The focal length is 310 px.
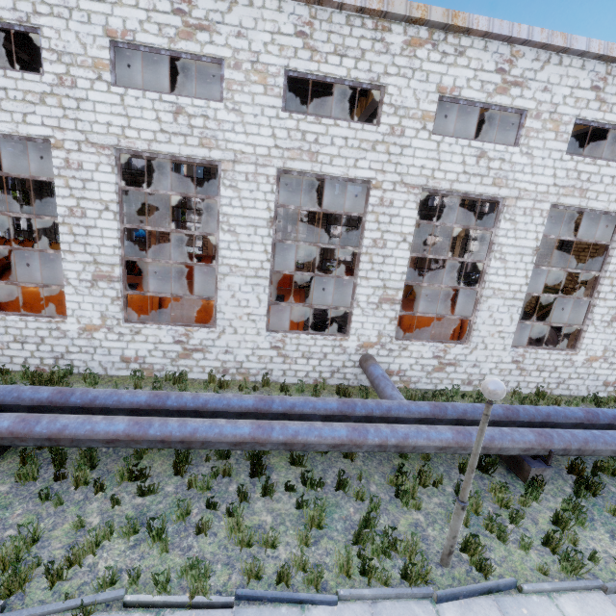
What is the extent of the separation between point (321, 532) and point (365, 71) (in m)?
11.2

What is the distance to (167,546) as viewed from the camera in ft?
16.2

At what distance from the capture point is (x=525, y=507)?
6625 mm

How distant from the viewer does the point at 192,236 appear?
157 feet

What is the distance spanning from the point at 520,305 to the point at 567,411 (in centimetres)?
397

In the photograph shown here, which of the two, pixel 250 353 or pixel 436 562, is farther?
pixel 250 353

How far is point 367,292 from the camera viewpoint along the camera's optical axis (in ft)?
33.8

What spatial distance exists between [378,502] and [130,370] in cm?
852

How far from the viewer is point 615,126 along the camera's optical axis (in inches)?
386

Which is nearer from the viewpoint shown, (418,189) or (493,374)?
(418,189)

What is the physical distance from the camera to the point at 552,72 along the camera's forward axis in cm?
912

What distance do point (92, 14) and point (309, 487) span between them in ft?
40.9

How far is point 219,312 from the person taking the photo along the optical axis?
998 cm

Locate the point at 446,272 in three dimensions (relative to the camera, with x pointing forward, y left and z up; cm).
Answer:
(2973, -1333, 339)

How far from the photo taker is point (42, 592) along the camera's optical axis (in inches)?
170

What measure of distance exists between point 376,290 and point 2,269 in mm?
14436

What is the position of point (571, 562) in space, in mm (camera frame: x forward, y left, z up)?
(5277, -4510, -4362)

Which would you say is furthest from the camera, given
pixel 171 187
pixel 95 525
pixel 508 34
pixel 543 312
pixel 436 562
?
pixel 171 187

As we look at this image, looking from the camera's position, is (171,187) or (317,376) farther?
(171,187)

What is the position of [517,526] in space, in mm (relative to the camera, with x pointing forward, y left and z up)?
(6117, -4158, -4330)

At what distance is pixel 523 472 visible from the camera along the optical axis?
7359 millimetres

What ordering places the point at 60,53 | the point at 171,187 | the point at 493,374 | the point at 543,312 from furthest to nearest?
the point at 171,187 > the point at 543,312 > the point at 493,374 > the point at 60,53

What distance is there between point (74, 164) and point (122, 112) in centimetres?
197
